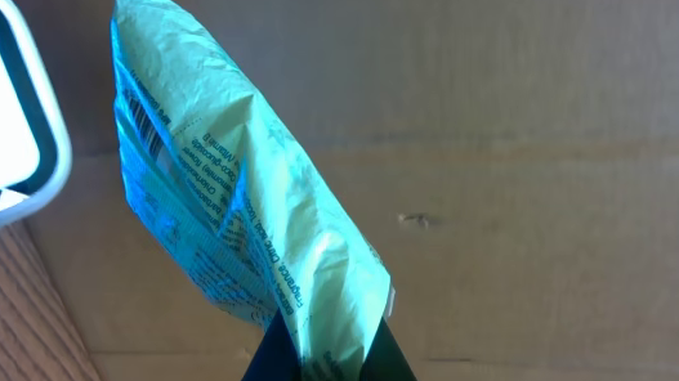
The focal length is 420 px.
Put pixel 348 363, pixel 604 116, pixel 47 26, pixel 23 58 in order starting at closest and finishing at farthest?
pixel 348 363, pixel 23 58, pixel 604 116, pixel 47 26

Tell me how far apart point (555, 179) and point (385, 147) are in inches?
3.10

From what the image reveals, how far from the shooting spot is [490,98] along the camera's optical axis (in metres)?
0.18

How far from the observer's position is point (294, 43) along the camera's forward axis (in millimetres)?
181

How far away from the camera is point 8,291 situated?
0.23 meters

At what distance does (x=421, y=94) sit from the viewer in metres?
0.18

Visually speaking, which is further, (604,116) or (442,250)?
(442,250)

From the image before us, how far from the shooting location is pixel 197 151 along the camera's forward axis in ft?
0.27

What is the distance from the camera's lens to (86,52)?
0.20 meters

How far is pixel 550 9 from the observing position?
0.16 meters

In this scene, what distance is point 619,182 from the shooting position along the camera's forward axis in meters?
0.19

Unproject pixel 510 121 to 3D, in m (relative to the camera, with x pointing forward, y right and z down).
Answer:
(0.181, 0.075, -0.030)

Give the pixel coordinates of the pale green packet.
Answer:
(232, 189)

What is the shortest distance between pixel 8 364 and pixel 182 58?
0.774 feet

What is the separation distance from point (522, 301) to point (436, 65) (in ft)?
0.43

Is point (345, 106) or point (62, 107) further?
point (62, 107)

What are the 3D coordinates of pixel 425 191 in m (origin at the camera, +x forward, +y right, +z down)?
(0.201, 0.041, 0.000)

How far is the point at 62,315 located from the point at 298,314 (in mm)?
256

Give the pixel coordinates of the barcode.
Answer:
(147,125)
